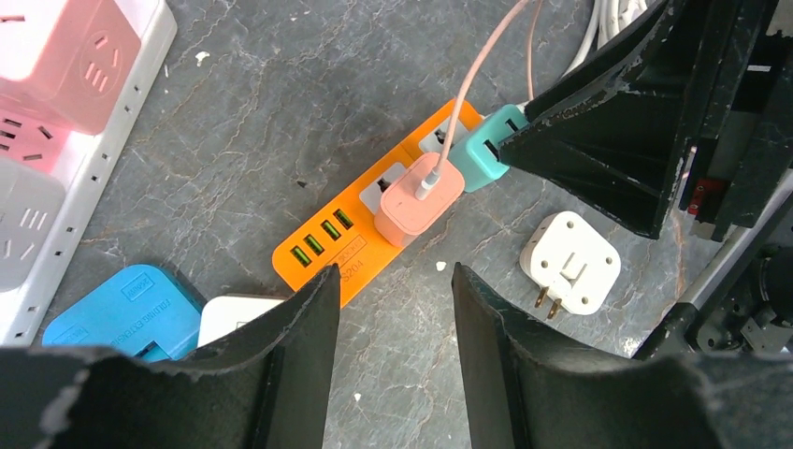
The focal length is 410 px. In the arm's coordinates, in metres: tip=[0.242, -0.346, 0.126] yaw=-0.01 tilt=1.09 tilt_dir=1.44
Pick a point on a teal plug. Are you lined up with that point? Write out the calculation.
Teal plug: pixel (482, 149)
Spot straight below the gripper: (364, 286)
Error right in the image: about 0.051 m
Error up in the image: about 0.068 m
Image right, in the arm's axes = (cos(yaw), sin(yaw)) = (cos(-0.01), sin(-0.01)) = (1.000, -0.010)
Image up, in the arm's axes = (-sin(yaw), cos(yaw)) = (0.010, 1.000)
Move = error right * image right + error up * image up = 0.051 * (1.000, -0.010) + 0.068 * (0.010, 1.000) = (0.052, 0.067) m
Target = tip + move = (0.242, -0.346) + (0.052, 0.067) = (0.294, -0.279) m
Length of the move = sqrt(0.052^2 + 0.067^2) = 0.085 m
Lined up (within 0.02 m)? 0.085 >= 0.02, so no
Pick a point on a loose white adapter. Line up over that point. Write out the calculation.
Loose white adapter: pixel (570, 261)
Spot straight below the gripper: (364, 286)
Error right in the image: about 0.147 m
Error up in the image: about 0.019 m
Image right, in the arm's axes = (cos(yaw), sin(yaw)) = (cos(-0.01), sin(-0.01)) = (1.000, -0.010)
Image up, in the arm's axes = (-sin(yaw), cos(yaw)) = (0.010, 1.000)
Move = error right * image right + error up * image up = 0.147 * (1.000, -0.010) + 0.019 * (0.010, 1.000) = (0.147, 0.018) m
Target = tip + move = (0.242, -0.346) + (0.147, 0.018) = (0.389, -0.328) m
Length of the move = sqrt(0.147^2 + 0.018^2) = 0.148 m
Lined up to begin with (within 0.02 m)? 0.148 >= 0.02, so no
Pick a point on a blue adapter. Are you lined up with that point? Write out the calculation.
Blue adapter: pixel (122, 310)
Spot straight below the gripper: (364, 286)
Error right in the image: about -0.125 m
Error up in the image: about -0.013 m
Image right, in the arm's axes = (cos(yaw), sin(yaw)) = (cos(-0.01), sin(-0.01)) = (1.000, -0.010)
Image up, in the arm's axes = (-sin(yaw), cos(yaw)) = (0.010, 1.000)
Move = error right * image right + error up * image up = -0.125 * (1.000, -0.010) + (-0.013) * (0.010, 1.000) = (-0.125, -0.012) m
Target = tip + move = (0.242, -0.346) + (-0.125, -0.012) = (0.117, -0.358) m
Length of the move = sqrt((-0.125)^2 + (-0.012)^2) = 0.126 m
Lined up (within 0.02 m)? 0.126 >= 0.02, so no
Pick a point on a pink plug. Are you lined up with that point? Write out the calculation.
Pink plug: pixel (416, 201)
Spot straight below the gripper: (364, 286)
Error right in the image: about 0.019 m
Error up in the image: about 0.039 m
Image right, in the arm's axes = (cos(yaw), sin(yaw)) = (cos(-0.01), sin(-0.01)) = (1.000, -0.010)
Image up, in the arm's axes = (-sin(yaw), cos(yaw)) = (0.010, 1.000)
Move = error right * image right + error up * image up = 0.019 * (1.000, -0.010) + 0.039 * (0.010, 1.000) = (0.019, 0.039) m
Target = tip + move = (0.242, -0.346) + (0.019, 0.039) = (0.261, -0.307) m
Length of the move = sqrt(0.019^2 + 0.039^2) = 0.043 m
Lined up (within 0.02 m)? 0.043 >= 0.02, so no
